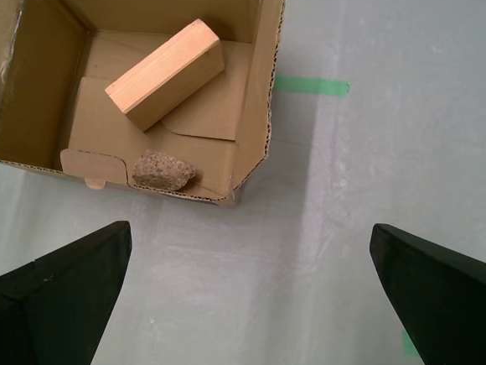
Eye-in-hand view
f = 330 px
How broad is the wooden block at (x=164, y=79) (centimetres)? The real-world width of the wooden block at (x=164, y=79) is close to 6.1 cm.
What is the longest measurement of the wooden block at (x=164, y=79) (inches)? The estimate for the length of the wooden block at (x=164, y=79) is 4.9 in.
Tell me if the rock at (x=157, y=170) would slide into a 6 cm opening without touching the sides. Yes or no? yes
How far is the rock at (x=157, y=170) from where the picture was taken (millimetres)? Looking through the camera, the rock at (x=157, y=170) is about 354 mm away.
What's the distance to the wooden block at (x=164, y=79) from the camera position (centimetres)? The distance from the camera to the wooden block at (x=164, y=79) is 33.1 cm.
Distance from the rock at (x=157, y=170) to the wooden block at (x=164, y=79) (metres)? The distance separating the wooden block at (x=164, y=79) and the rock at (x=157, y=170) is roughly 0.096 m.
